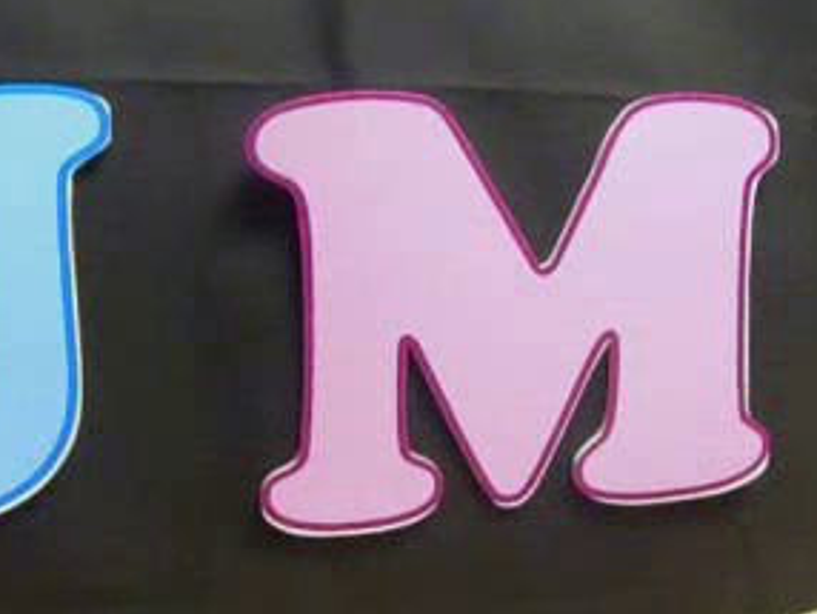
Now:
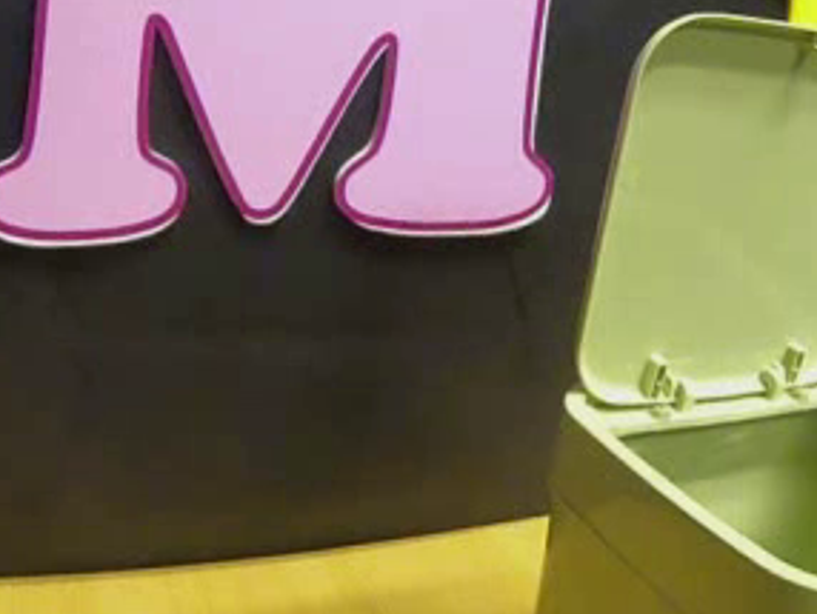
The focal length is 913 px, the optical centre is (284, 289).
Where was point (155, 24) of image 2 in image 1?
[406, 343]
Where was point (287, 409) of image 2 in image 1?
out of view
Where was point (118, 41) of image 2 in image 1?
[376, 360]
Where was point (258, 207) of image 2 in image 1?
[506, 493]
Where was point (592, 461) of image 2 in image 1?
out of view
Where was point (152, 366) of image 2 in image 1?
out of view
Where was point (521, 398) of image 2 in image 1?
out of view
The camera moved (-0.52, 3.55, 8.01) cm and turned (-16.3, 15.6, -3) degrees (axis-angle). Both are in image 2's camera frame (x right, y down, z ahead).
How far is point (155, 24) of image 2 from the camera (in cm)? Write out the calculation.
Same point in image 1: (406, 343)
Lens distortion: too large to triangulate
Depth by eye ~ 45.8 cm
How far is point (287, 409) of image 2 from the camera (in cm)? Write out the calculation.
Same point in image 1: out of view, so can't triangulate
Depth by eye ~ 59.0 cm
